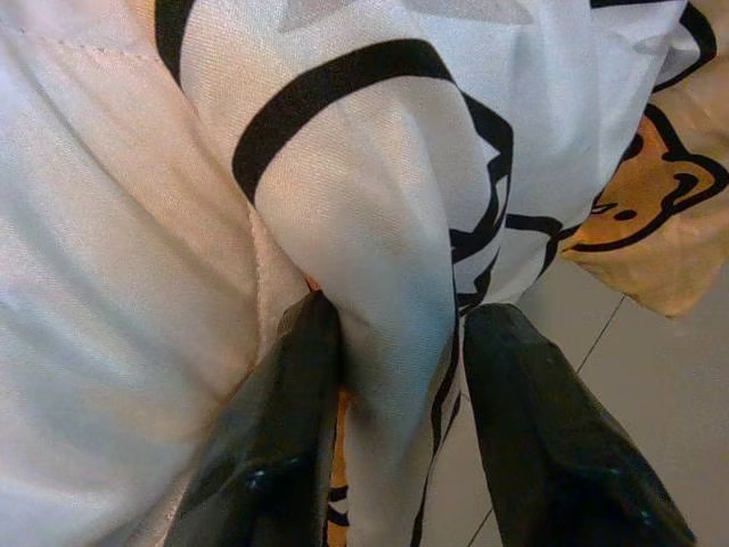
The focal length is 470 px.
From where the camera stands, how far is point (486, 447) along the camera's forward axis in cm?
8.0

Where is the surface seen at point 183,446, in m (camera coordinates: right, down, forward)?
(-0.037, 0.034, 0.092)

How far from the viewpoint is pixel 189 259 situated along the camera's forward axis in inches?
3.57

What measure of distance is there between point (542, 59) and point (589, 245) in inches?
7.99

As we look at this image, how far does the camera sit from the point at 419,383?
8.7 cm

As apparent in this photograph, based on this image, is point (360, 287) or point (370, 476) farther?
point (370, 476)

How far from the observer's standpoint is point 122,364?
86 mm

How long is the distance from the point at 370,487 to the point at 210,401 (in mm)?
40

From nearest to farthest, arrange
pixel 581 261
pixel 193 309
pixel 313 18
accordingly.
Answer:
pixel 313 18
pixel 193 309
pixel 581 261

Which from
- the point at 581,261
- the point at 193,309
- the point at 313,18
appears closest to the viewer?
the point at 313,18

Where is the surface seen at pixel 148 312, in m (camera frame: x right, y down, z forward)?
(-0.042, 0.007, 0.089)

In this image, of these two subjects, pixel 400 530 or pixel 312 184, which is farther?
pixel 400 530

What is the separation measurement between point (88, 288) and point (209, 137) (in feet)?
0.118

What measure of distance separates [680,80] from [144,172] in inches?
8.24

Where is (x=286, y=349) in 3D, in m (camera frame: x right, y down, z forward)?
(-0.013, 0.012, 0.073)

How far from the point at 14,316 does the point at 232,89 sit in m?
0.054

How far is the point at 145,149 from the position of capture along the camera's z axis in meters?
0.086

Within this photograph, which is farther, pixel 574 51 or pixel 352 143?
pixel 574 51

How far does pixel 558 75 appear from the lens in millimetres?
108

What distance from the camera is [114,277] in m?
0.086

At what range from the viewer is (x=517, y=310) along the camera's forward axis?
8.8 centimetres

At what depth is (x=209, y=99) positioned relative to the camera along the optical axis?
0.074 m

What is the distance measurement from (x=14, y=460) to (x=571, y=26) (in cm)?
14.2
